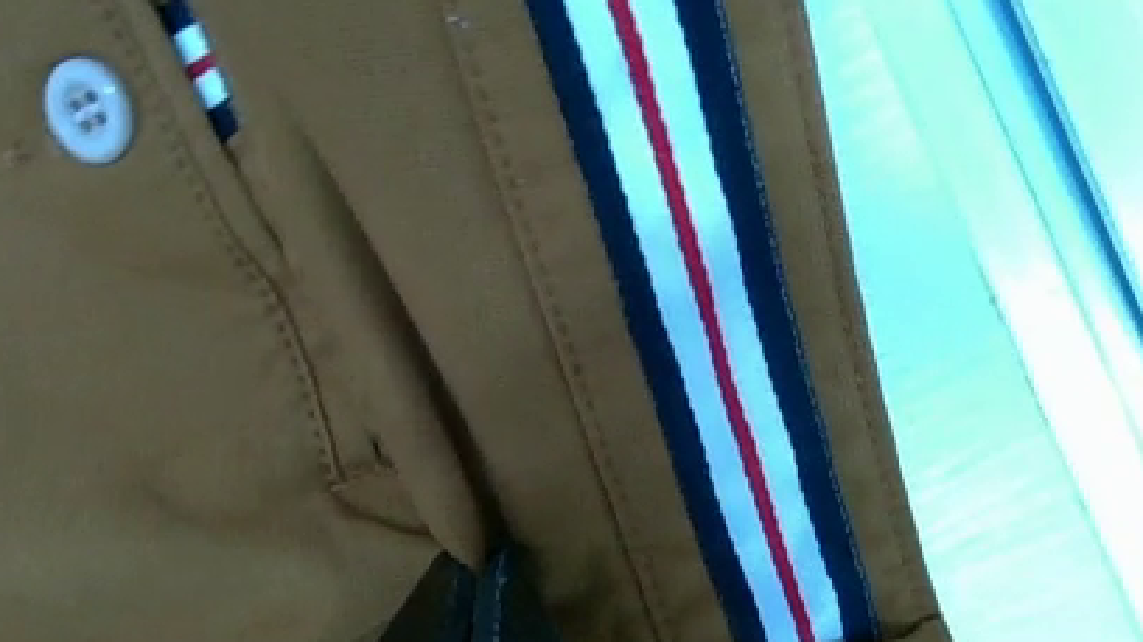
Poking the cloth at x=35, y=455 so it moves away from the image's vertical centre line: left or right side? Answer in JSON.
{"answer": "right"}
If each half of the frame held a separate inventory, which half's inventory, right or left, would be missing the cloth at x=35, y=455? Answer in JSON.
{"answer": "right"}
